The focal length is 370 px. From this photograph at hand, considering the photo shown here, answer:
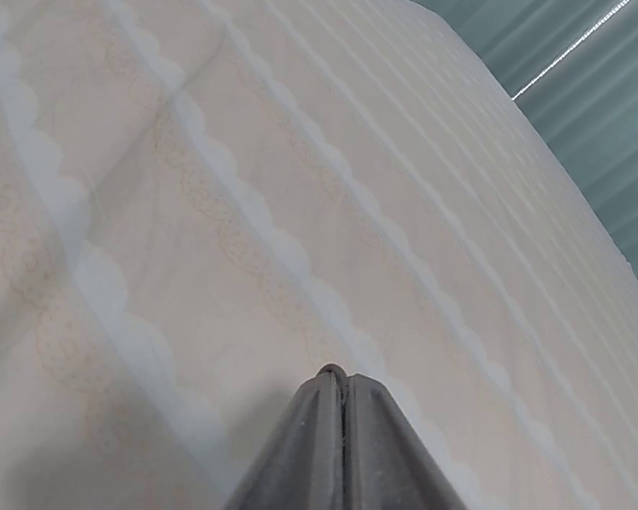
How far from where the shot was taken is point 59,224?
0.115 meters

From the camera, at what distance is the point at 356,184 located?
9.10 inches

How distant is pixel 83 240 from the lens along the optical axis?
119 millimetres

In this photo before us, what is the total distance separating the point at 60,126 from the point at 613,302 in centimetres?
70.0

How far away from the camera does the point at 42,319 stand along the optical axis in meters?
0.101

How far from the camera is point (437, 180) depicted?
0.307 metres

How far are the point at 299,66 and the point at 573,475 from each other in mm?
372

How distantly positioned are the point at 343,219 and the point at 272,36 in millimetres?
168

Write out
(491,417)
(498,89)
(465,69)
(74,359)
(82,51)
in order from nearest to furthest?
(74,359)
(82,51)
(491,417)
(465,69)
(498,89)

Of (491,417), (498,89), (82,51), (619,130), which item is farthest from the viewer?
(619,130)

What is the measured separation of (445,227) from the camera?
10.74 inches

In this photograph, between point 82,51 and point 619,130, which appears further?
point 619,130

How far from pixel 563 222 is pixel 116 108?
61.5cm

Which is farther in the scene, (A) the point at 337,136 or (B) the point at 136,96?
(A) the point at 337,136

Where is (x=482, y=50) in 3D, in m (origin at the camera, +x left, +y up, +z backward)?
(-0.573, 0.706, -1.105)

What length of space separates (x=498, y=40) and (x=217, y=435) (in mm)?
1388

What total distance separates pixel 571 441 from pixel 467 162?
0.285 meters

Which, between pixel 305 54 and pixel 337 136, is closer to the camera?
pixel 337 136

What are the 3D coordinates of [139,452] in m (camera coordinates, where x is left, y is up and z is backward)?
(0.054, -0.060, -0.102)

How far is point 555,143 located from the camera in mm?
1082

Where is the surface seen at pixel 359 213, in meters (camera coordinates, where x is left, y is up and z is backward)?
(-0.024, 0.024, -0.219)

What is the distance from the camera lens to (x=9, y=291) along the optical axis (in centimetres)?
9.7

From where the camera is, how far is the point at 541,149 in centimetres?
75.1
